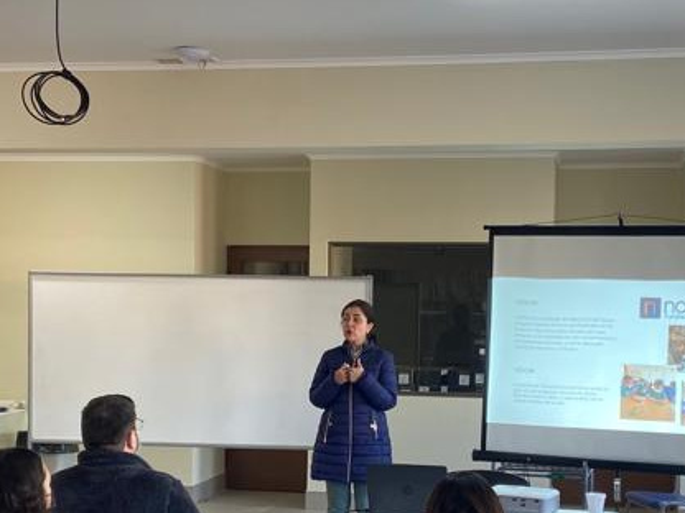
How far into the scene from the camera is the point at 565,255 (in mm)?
5560

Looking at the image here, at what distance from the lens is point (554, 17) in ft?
16.2

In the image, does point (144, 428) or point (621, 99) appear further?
point (144, 428)

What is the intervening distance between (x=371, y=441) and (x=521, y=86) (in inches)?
75.1

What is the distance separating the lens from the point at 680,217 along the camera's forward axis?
848 cm

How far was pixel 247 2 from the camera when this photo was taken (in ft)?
15.9

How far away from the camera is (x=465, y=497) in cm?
265

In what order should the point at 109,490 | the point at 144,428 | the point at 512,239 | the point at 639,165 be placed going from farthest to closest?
1. the point at 639,165
2. the point at 144,428
3. the point at 512,239
4. the point at 109,490

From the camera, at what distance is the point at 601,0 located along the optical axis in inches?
183

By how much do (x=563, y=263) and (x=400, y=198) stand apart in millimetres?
3164

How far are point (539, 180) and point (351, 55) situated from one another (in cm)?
305

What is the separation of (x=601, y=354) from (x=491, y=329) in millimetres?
563

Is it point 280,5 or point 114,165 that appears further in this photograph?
point 114,165

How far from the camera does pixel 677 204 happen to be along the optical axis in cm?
863

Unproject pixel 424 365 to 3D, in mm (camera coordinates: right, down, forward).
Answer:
(628, 847, 8734)

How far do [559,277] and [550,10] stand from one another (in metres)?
1.34

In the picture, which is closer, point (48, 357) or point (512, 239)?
point (512, 239)

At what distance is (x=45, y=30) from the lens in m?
5.38

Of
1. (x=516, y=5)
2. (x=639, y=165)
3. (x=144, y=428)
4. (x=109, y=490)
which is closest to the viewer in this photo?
(x=109, y=490)

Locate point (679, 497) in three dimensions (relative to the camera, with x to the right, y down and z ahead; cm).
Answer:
(207, 148, 690)

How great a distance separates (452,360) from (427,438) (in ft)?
2.08

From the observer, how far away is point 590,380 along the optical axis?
213 inches

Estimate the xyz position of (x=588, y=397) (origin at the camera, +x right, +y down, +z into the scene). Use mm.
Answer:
(1177, 675, 5402)
